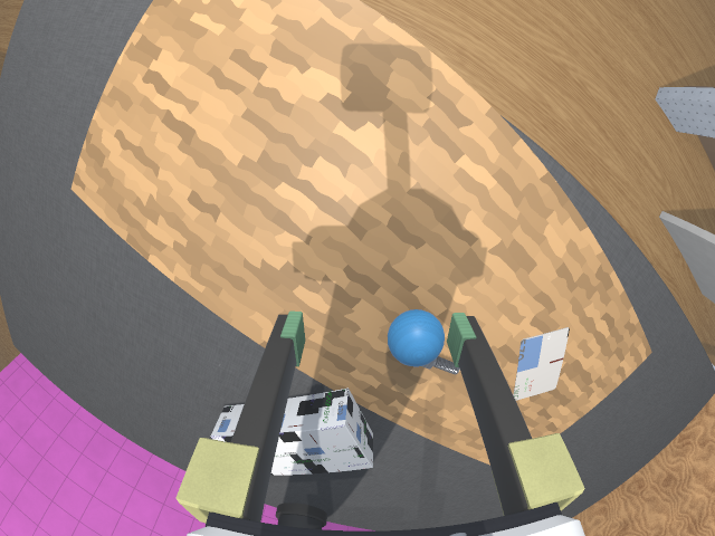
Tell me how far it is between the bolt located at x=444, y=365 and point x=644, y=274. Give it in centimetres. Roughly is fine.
Approximately 23 cm
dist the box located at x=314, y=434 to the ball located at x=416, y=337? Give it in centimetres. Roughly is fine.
Approximately 13 cm
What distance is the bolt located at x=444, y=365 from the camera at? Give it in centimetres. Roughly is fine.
Approximately 25 cm
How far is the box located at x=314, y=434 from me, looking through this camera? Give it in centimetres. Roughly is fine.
Approximately 24 cm
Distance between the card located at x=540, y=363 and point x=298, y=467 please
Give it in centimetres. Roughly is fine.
Approximately 26 cm
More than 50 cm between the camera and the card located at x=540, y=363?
No
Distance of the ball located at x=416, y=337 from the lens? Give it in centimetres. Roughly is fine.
Approximately 20 cm
